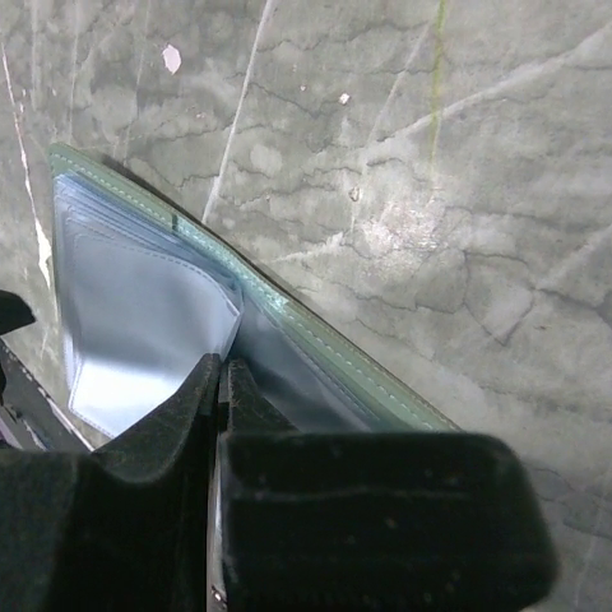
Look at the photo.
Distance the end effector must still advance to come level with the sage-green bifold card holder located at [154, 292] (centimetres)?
2.2 centimetres
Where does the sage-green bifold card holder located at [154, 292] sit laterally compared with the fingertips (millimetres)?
26 millimetres to the left
